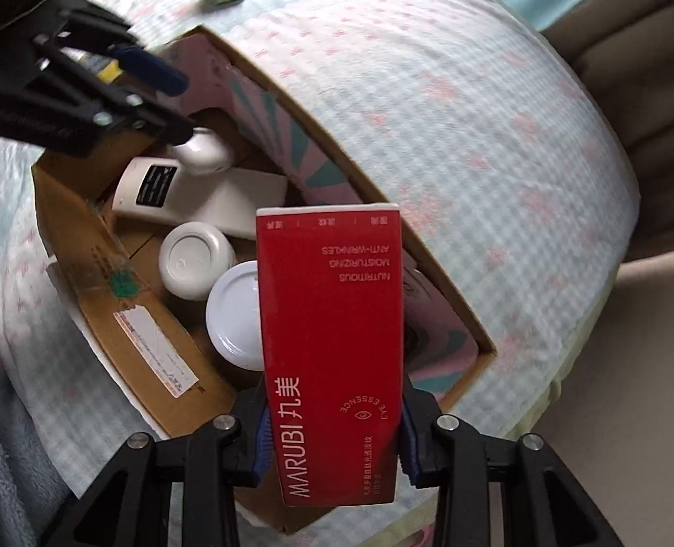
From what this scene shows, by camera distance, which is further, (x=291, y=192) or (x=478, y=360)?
(x=291, y=192)

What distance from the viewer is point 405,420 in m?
0.081

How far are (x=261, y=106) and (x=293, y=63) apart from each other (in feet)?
0.453

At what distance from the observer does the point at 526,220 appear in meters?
0.267

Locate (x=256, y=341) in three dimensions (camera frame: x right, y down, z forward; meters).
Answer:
(-0.049, 0.041, 0.172)

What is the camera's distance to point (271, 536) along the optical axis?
0.645 ft

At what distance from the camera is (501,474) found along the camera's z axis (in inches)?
2.31

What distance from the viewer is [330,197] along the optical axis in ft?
0.610

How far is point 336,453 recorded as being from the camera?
83 millimetres

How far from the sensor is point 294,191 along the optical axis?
9.09 inches

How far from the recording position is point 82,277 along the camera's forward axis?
0.130 meters

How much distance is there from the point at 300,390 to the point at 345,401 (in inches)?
0.56

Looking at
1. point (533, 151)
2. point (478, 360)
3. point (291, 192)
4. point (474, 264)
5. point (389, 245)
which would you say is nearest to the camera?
point (389, 245)

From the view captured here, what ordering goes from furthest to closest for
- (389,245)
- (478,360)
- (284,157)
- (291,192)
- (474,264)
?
(474,264)
(291,192)
(284,157)
(478,360)
(389,245)

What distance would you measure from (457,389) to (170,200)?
9.57 inches

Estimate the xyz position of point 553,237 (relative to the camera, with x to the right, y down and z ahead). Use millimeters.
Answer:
(248, -46, 271)

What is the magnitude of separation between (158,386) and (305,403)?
10.7 cm

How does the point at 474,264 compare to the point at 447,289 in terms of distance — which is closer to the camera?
the point at 447,289

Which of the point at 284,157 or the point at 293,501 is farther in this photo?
the point at 284,157

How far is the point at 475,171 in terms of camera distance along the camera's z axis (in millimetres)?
264

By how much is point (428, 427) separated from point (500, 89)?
401 millimetres

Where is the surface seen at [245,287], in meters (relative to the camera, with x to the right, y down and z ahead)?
(-0.057, 0.009, 0.177)

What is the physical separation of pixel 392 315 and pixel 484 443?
0.046 metres
